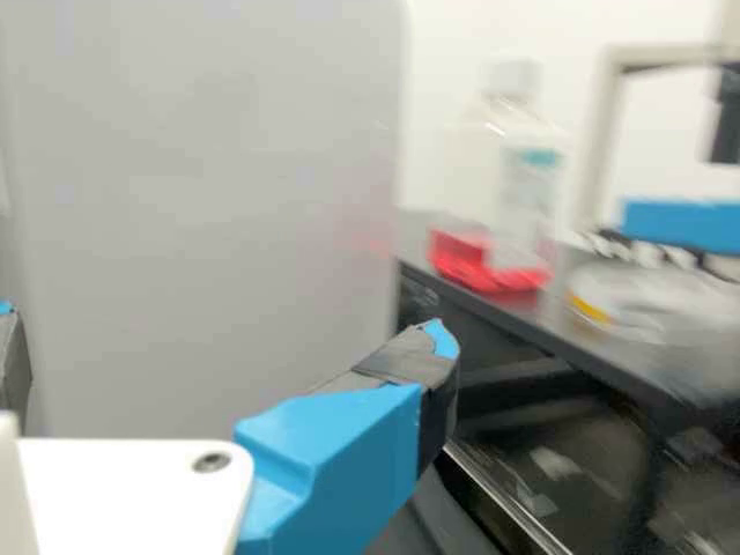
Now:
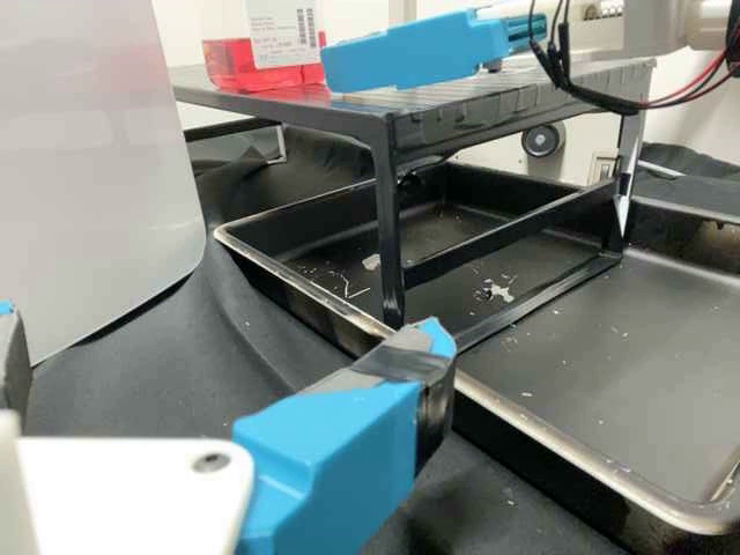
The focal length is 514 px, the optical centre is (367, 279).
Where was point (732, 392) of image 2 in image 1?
out of view
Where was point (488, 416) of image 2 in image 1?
out of view
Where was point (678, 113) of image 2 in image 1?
out of view
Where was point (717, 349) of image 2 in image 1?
out of view
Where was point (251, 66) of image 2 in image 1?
[477, 263]
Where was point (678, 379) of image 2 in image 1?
out of view
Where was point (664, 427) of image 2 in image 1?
out of view
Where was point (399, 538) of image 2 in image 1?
out of view
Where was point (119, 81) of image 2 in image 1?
[357, 257]
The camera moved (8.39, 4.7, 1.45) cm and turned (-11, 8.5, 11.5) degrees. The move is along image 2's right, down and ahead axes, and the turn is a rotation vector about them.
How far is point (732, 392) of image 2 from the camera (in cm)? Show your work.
Same point in image 1: out of view, so can't triangulate
Depth by eye ≈ 25.0 cm
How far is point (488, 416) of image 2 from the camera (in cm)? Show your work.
Same point in image 1: out of view, so can't triangulate
Depth by eye ≈ 20.0 cm
